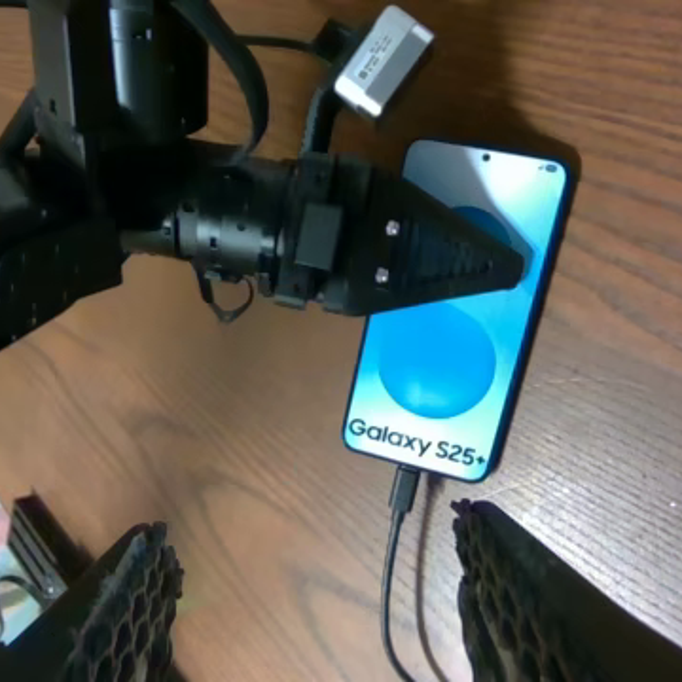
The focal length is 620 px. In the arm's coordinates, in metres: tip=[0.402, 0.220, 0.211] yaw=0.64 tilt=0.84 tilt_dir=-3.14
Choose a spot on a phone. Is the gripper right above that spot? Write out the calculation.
Phone: pixel (442, 358)
Where the gripper would land: (642, 436)
Gap right in the image ~ -0.081 m
Gap up in the image ~ 0.032 m
Image right, in the arm's axes = (cos(yaw), sin(yaw)) = (cos(0.64), sin(0.64)) = (0.802, 0.597)
Image up, in the arm's axes = (-sin(yaw), cos(yaw)) = (-0.597, 0.802)
Move = gap right * image right + gap up * image up = -0.081 * (0.802, 0.597) + 0.032 * (-0.597, 0.802) = (-0.084, -0.023) m
Target = tip + move = (0.402, 0.220) + (-0.084, -0.023) = (0.318, 0.197) m
Distance to move = sqrt((-0.084)**2 + (-0.023)**2) = 0.087 m
Lined up (within 0.02 m)? 0.087 >= 0.02, so no
